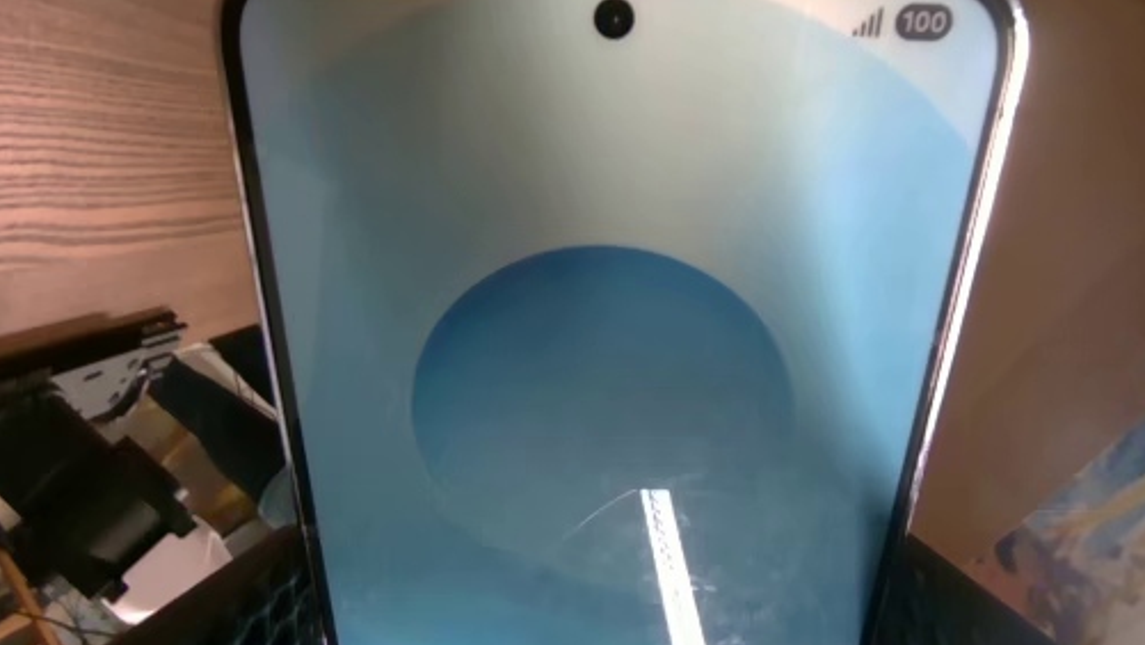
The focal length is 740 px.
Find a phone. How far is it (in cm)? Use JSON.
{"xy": [622, 163], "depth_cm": 7.1}
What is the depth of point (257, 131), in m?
0.071
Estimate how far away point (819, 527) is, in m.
0.086
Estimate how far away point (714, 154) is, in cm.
7.0
